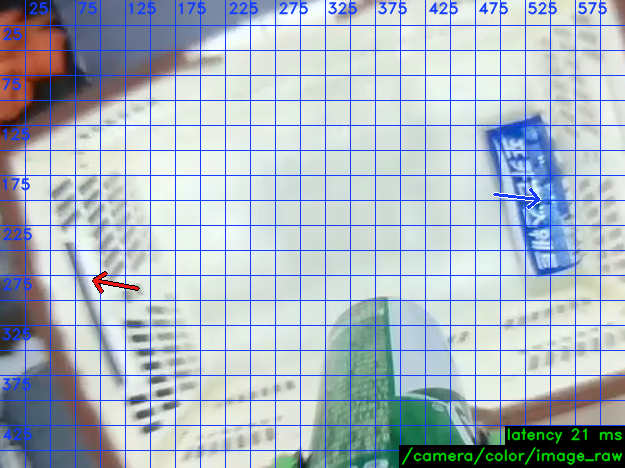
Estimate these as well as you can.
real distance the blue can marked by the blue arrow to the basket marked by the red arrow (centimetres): 34.1
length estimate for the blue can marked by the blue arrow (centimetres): 12.9
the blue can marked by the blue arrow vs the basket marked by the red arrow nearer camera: basket
